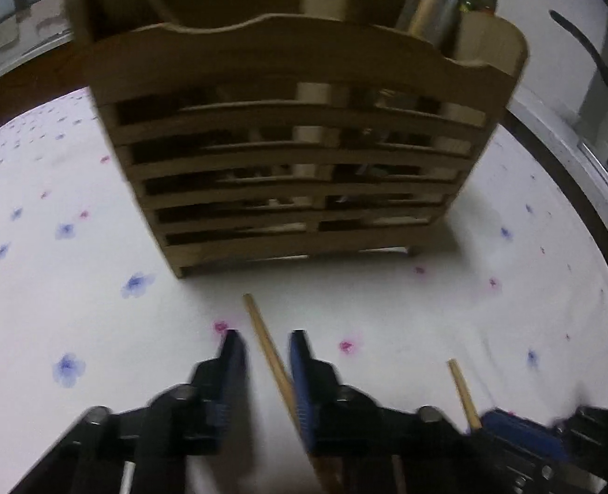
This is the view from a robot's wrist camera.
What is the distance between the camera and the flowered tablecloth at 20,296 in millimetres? 108 mm.
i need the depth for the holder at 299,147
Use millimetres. 91 mm.
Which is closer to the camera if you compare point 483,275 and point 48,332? Point 48,332.
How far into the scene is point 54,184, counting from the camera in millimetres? 164 mm.
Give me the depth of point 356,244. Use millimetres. 146 mm.
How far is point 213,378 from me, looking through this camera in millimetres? 86 mm.
